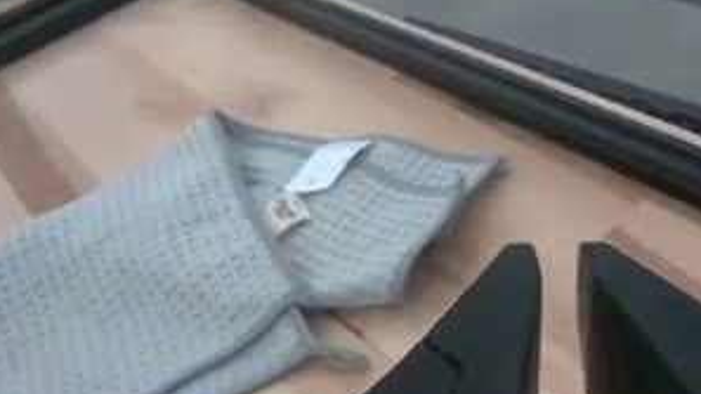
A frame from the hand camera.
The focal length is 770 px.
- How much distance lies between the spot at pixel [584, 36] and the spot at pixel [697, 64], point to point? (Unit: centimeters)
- approx. 35.9 centimeters
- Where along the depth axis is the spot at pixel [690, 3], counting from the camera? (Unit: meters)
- approx. 2.012 meters
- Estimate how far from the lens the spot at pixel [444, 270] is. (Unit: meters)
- approx. 0.363 meters
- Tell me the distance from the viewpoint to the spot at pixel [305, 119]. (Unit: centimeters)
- approx. 49.9 centimeters
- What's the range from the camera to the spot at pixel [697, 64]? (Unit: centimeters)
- approx. 179.5 centimeters
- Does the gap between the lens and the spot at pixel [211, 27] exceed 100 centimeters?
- no
